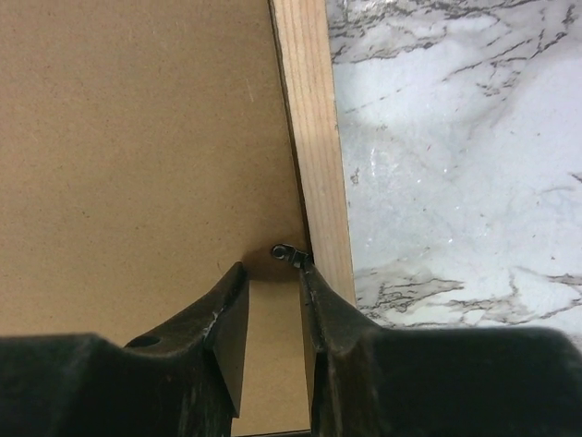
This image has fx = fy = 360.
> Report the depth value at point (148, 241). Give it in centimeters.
15.0
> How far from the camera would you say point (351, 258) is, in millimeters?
163
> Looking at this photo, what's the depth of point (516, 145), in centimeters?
14.1
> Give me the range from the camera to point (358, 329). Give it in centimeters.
7.8
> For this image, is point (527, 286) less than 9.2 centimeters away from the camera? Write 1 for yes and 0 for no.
0
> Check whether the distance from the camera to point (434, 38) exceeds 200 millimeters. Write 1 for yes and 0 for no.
0
